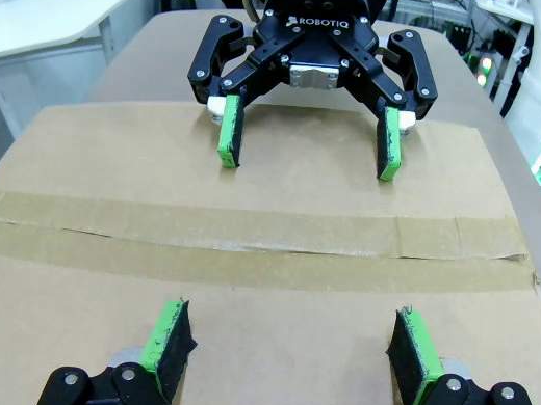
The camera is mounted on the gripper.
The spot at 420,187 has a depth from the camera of 21.0 centimeters.
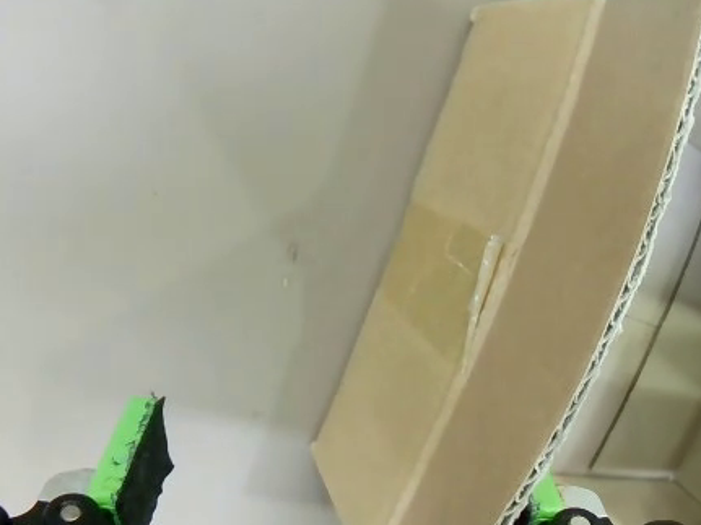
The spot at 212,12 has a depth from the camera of 24.3 centimeters.
